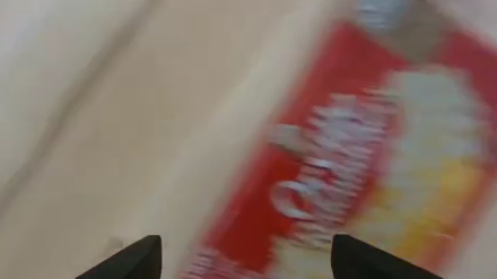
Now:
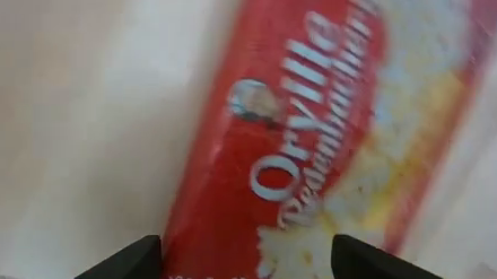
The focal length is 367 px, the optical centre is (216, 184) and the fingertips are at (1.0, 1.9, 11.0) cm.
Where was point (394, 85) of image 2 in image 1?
[408, 156]
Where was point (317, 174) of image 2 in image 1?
[333, 207]
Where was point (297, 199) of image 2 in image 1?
[312, 222]
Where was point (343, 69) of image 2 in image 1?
[362, 134]
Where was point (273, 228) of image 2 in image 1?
[289, 240]
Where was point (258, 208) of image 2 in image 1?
[276, 218]
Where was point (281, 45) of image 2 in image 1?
[310, 108]
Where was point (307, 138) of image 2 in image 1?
[325, 175]
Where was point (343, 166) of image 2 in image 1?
[358, 208]
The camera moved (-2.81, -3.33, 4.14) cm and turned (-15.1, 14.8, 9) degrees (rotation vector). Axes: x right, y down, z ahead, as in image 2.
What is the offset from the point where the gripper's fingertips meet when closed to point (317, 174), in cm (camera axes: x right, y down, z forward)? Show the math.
Same point in image 1: (333, 207)
Lens distortion: small
Without the rotation = (333, 207) rotated by (15.1, -14.8, -9) degrees = (230, 99)
Disparity in x = 230 - 317 = -87 px
Pixels from centre = 230 - 216 = 14 px
Depth = (focal length × move right - pixels from centre × move ahead) / disparity = (367 × (-2.81) - 14 × 4.14) / (-87) = (-1031.27 - 57.96) / (-87) = -1089.23 / (-87) = 12.5 cm
Right of the camera = (x - centre x) × depth / focal length = (317 - 216) × 12.5 / 367 = 3.4 cm
Down from the camera = (y - centre y) × depth / focal length = (174 - 184) × 12.5 / 367 = -0.3 cm
From the fingertips = (right, down, depth) - fingertips = (3.4, -0.3, 12.5) - (1.0, 1.9, 11.0) = (2.4, -2.2, 1.5) cm
Is that point where the fingertips would close? no
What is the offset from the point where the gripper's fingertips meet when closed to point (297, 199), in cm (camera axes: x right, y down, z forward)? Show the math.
Same point in image 1: (312, 222)
Lens distortion: small
Without the rotation = (312, 222) rotated by (15.1, -14.8, -9) degrees = (213, 117)
Disparity in x = 213 - 297 = -84 px
Pixels from centre = 213 - 216 = -3 px
Depth = (focal length × move right - pixels from centre × move ahead) / disparity = (367 × (-2.81) - (-3) × 4.14) / (-84) = (-1031.27 - (-12.42)) / (-84) = -1018.85 / (-84) = 12.1 cm
Right of the camera = (x - centre x) × depth / focal length = (297 - 216) × 12.1 / 367 = 2.7 cm
Down from the camera = (y - centre y) × depth / focal length = (199 - 184) × 12.1 / 367 = 0.5 cm
From the fingertips = (right, down, depth) - fingertips = (2.7, 0.5, 12.1) - (1.0, 1.9, 11.0) = (1.7, -1.4, 1.1) cm
Is that point where the fingertips would close? no
